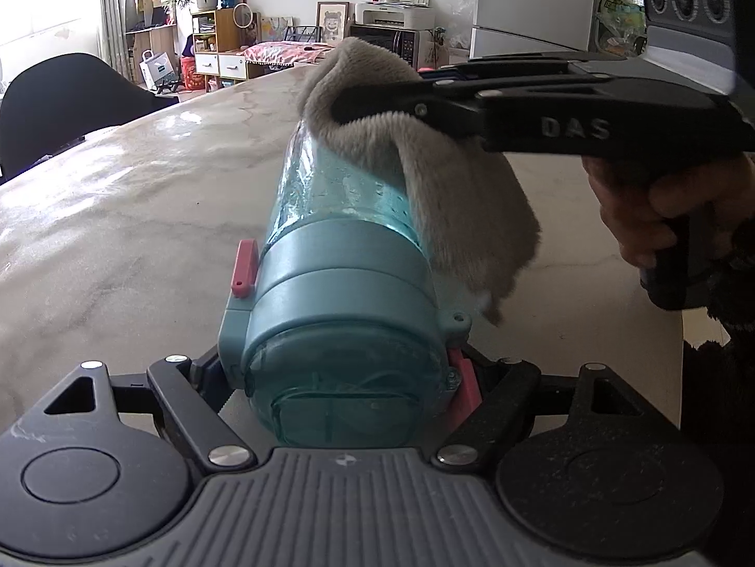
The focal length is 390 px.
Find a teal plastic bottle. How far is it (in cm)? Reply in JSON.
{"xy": [339, 335], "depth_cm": 9.2}
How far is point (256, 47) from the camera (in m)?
2.65
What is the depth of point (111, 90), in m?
0.83
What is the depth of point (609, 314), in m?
0.19
